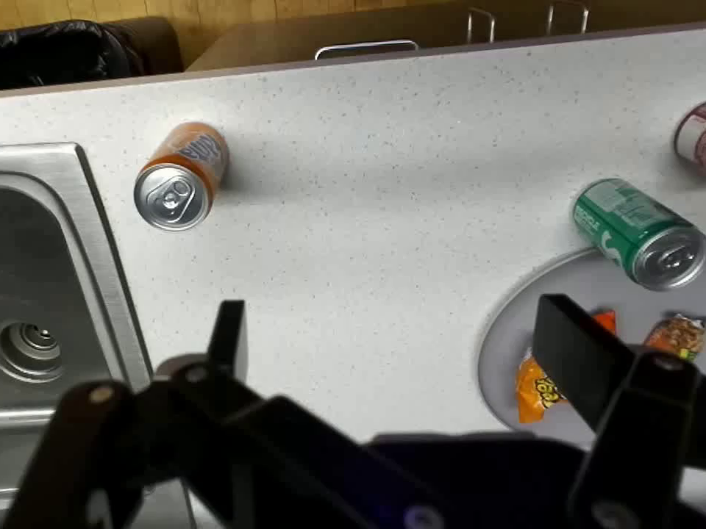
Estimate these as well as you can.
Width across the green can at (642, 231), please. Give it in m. 0.056 metres
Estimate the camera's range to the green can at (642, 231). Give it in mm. 399 millimetres
